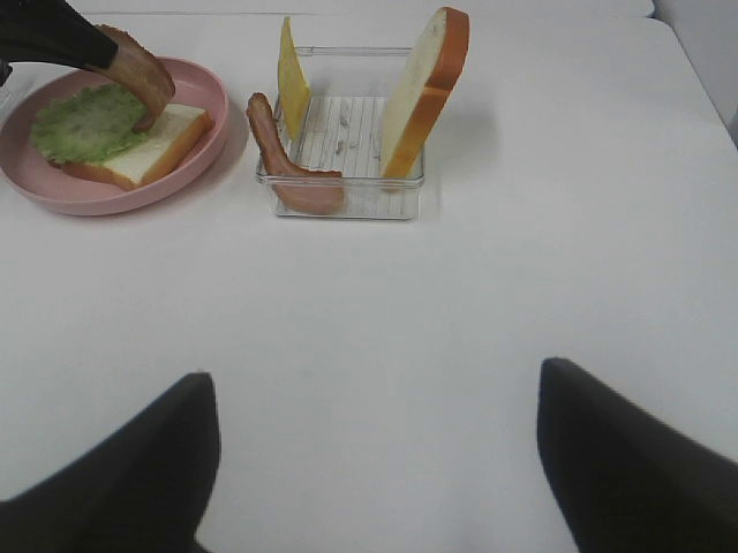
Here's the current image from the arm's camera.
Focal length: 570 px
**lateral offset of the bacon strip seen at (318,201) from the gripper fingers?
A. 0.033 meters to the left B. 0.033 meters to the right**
A

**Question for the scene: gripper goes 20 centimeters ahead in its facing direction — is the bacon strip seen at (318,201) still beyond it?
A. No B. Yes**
B

